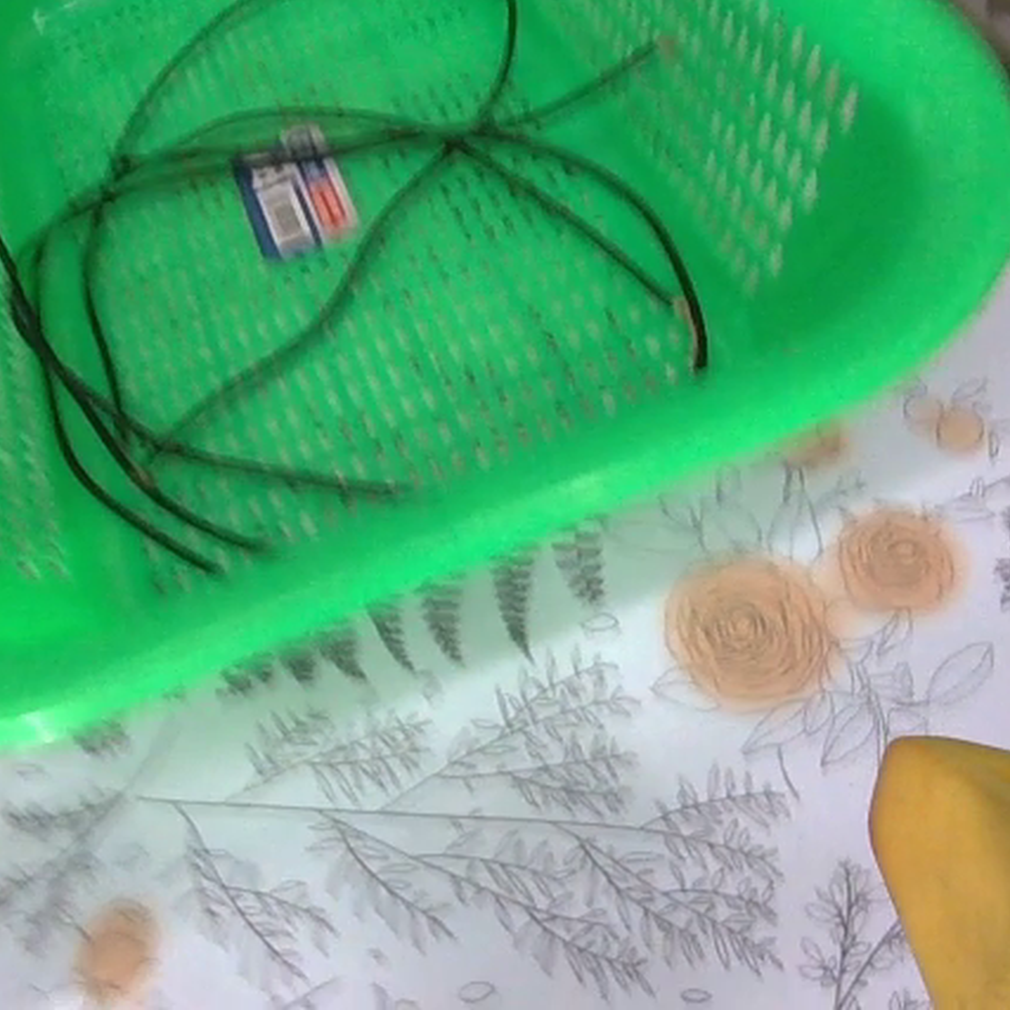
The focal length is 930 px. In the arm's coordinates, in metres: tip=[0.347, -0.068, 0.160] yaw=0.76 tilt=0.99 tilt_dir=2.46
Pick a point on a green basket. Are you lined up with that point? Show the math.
Green basket: pixel (817, 133)
Going straight down, the gripper lands at: (531, 899)
Error right in the picture ≈ 0.087 m
Error up in the picture ≈ 0.151 m
Picture right, in the arm's axes = (cos(yaw), sin(yaw)) = (cos(0.76), sin(0.76)) = (0.725, 0.689)
Picture up, in the arm's axes = (-sin(yaw), cos(yaw)) = (-0.689, 0.725)
Move = error right × picture right + error up × picture up = 0.087 × (0.725, 0.689) + 0.151 × (-0.689, 0.725) = (-0.041, 0.169) m
Target = tip + move = (0.347, -0.068) + (-0.041, 0.169) = (0.306, 0.101) m
Distance to move = √((-0.041)² + 0.169²) = 0.174 m
Lined up (within 0.02 m)? 0.174 ≥ 0.02, so no
